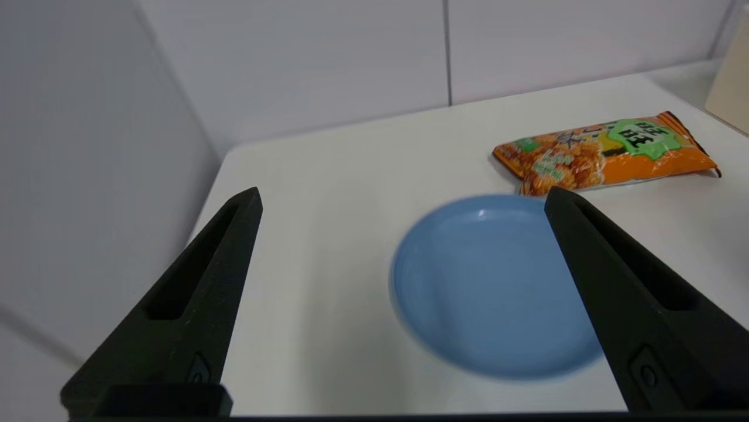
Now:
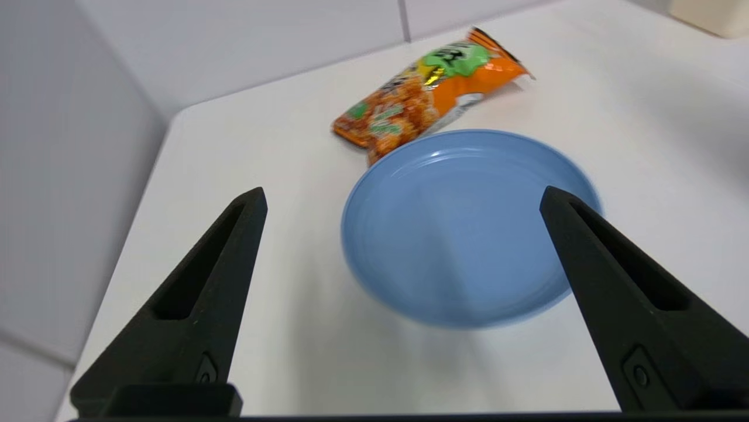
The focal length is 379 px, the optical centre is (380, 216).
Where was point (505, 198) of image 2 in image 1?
[534, 280]
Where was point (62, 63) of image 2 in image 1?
[145, 107]
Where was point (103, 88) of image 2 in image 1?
[172, 128]
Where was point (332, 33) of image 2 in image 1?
[380, 94]
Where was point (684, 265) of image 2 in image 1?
hidden
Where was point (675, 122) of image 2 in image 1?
[702, 223]
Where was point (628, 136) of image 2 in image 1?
[655, 231]
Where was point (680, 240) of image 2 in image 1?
hidden
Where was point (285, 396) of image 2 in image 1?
out of view
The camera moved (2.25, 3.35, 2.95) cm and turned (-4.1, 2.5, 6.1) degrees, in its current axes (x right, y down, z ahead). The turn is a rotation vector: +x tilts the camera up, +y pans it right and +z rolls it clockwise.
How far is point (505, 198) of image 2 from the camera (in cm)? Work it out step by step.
In image 1: (534, 280)
Lens distortion: small
Without the rotation = (534, 280) rotated by (4.1, -2.5, -6.1) degrees = (518, 236)
Shift in y = 236 - 198 = 38 px
Pixels from centre = 236 - 216 = 20 px
Depth = (focal length * move down - pixels from centre * move ahead) / shift = (379 * 3.35 - 20 * 2.95) / 38 = (1269.65 - 59) / 38 = 1210.65 / 38 = 31.9 cm
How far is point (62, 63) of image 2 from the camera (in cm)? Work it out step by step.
In image 1: (145, 107)
Lens distortion: small
Without the rotation = (145, 107) rotated by (4.1, -2.5, -6.1) degrees = (104, 101)
Shift in x = 104 - 62 = 42 px
Pixels from centre = 104 - 380 = -276 px
Depth = (focal length * move right - pixels from centre * move ahead) / shift = (379 * 2.25 - (-276) * 2.95) / 42 = (852.75 - (-814.2)) / 42 = 1666.95 / 42 = 39.7 cm
